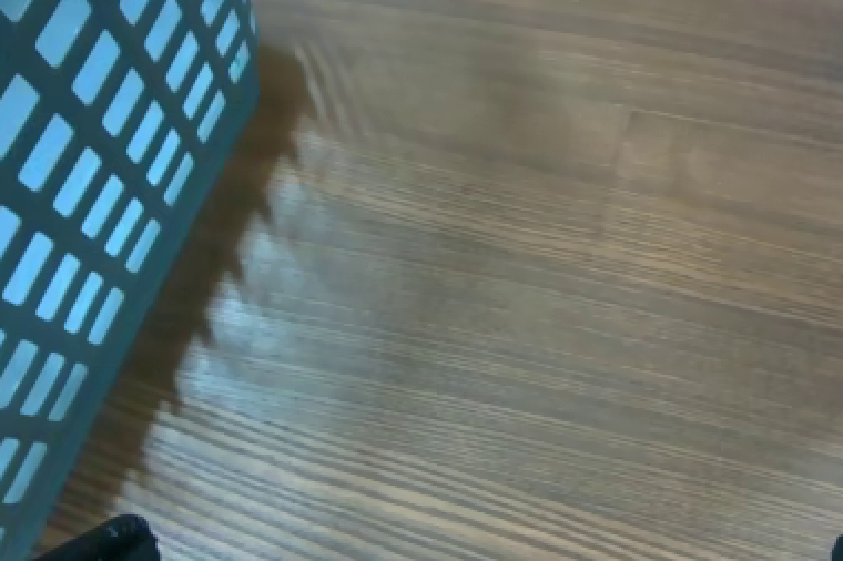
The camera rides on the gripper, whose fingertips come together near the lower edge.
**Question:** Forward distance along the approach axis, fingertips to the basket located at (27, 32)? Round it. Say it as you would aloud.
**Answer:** Sixteen centimetres

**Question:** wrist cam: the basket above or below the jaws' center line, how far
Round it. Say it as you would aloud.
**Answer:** Up by five centimetres

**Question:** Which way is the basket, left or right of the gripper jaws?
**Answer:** Left

